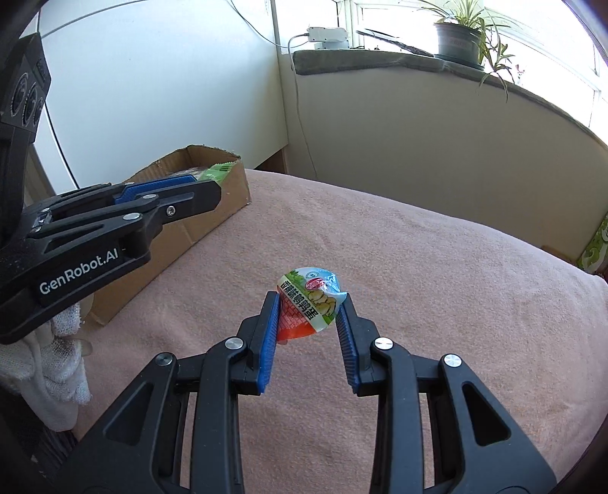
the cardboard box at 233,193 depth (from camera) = 26.9 cm
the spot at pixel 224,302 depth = 19.6 cm
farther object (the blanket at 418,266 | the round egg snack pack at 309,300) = the blanket
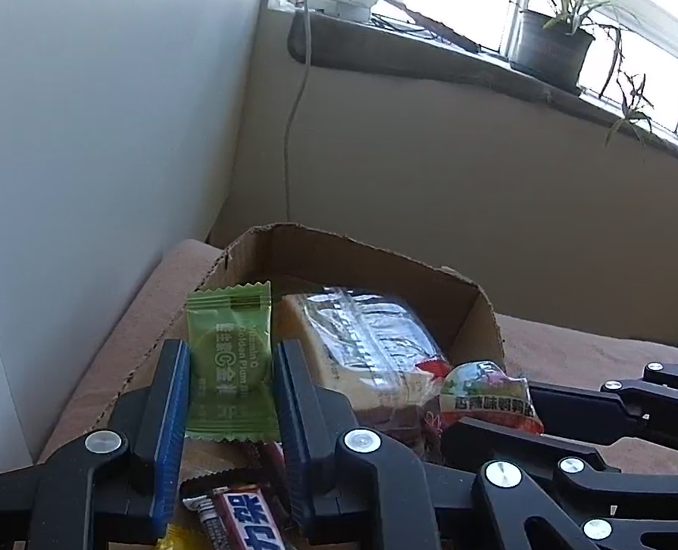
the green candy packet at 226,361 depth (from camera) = 11.9 cm
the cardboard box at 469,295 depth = 32.2 cm
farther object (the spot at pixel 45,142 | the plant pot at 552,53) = the plant pot at 552,53
